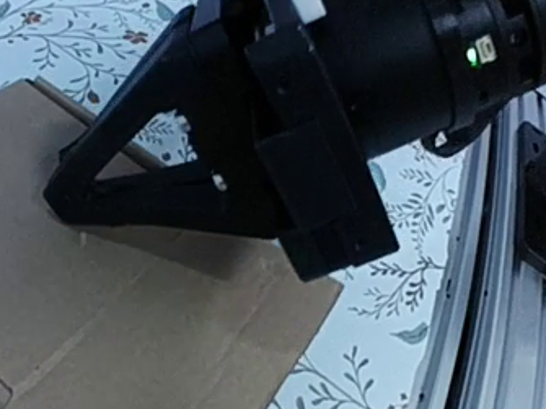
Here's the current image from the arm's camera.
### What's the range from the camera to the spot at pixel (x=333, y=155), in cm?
12.1

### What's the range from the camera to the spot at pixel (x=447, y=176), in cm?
40.7

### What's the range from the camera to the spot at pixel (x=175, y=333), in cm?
16.6

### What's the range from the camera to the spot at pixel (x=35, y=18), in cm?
34.6

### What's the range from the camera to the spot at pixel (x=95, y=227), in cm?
18.2

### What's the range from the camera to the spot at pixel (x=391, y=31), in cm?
13.2

